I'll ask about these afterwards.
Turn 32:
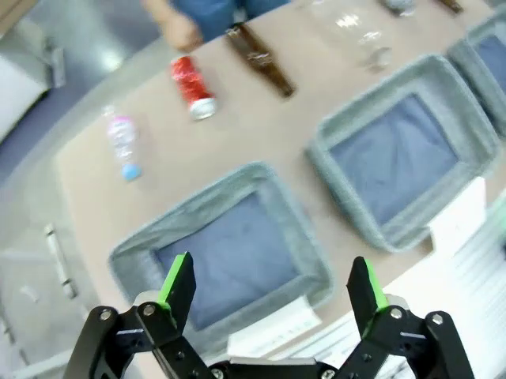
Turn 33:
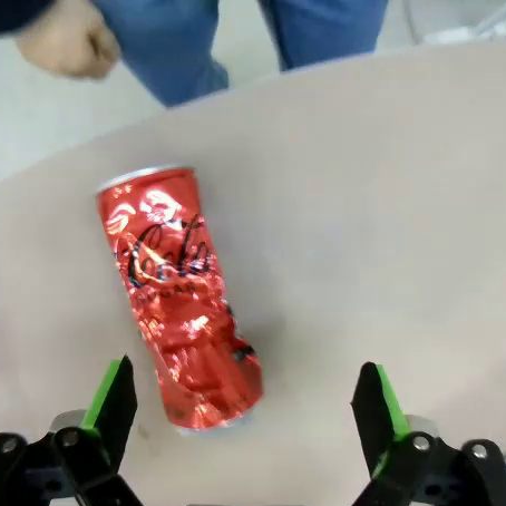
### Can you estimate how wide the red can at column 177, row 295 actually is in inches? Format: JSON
{"value_in": 1.7}

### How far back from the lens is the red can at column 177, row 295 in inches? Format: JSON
{"value_in": 7.0}

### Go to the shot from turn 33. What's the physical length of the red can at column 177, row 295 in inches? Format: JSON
{"value_in": 4.7}

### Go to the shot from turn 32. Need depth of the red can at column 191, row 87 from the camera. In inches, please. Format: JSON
{"value_in": 19.5}

